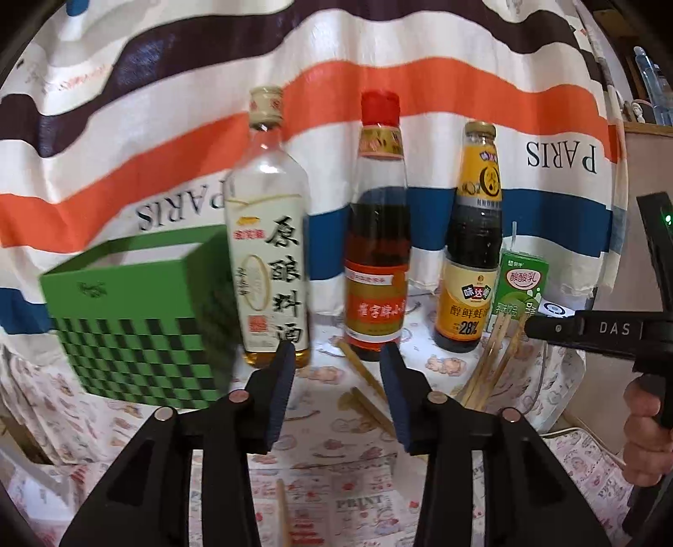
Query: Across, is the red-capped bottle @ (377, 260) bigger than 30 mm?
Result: Yes
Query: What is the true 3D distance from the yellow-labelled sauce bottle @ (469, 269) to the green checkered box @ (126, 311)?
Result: Best guess: 0.290 m.
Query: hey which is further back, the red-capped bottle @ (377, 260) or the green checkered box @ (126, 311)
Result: My answer is the red-capped bottle.
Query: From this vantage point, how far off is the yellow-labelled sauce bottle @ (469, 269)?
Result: That's 0.225 m.
